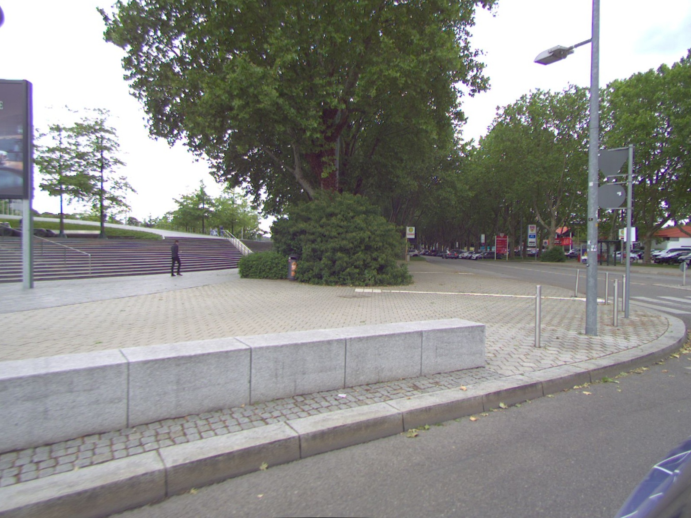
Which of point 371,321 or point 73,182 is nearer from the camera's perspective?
point 371,321

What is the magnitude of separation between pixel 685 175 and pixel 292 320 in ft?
173

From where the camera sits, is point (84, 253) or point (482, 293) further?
point (84, 253)

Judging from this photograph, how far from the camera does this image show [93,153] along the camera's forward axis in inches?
1373

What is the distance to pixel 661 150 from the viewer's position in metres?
40.3

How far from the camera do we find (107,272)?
21181 mm

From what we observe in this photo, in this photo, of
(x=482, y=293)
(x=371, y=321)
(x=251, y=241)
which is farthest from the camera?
(x=251, y=241)

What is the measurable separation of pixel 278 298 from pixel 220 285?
149 inches

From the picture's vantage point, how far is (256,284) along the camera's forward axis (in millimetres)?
15230

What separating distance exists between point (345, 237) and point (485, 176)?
5680 cm

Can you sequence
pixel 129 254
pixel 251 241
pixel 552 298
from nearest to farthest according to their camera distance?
pixel 552 298 < pixel 129 254 < pixel 251 241

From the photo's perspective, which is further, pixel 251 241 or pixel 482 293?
pixel 251 241

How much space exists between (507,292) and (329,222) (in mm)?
6970

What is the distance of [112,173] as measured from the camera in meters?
36.6

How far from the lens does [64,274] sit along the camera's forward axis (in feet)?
63.4

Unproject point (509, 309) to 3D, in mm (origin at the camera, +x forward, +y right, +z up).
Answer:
(10457, 3898, -1164)

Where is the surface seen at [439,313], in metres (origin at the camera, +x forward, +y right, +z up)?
(9.50, 2.03, -1.15)

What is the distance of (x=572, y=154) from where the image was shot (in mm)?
50603

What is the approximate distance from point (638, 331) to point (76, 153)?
1499 inches

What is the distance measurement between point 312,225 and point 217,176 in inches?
619

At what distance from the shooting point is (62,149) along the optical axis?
32.9 metres

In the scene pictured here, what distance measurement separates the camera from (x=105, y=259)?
943 inches

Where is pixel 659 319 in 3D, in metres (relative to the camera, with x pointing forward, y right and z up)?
(9.48, 6.65, -1.23)
